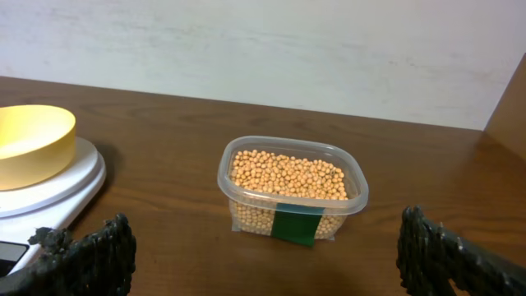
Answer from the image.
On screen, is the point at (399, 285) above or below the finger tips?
The point at (399, 285) appears below the finger tips in the picture.

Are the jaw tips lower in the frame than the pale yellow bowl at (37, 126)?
Yes.

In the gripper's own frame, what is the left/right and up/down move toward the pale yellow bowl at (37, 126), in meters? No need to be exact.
Move the gripper 0.28m to the left and 0.04m down.

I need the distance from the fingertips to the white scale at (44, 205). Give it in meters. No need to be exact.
Approximately 0.28m.

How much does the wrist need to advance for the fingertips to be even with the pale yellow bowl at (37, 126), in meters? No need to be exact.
Approximately 0.23m.

